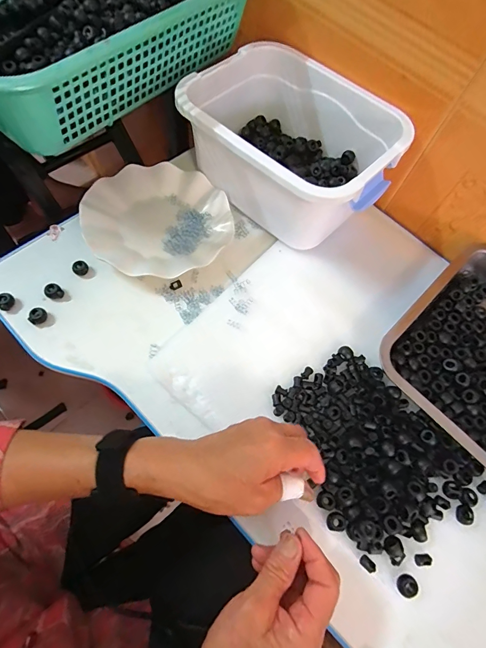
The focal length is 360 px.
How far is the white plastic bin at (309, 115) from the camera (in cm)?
47.8
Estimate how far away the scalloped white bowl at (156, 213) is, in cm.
47.5
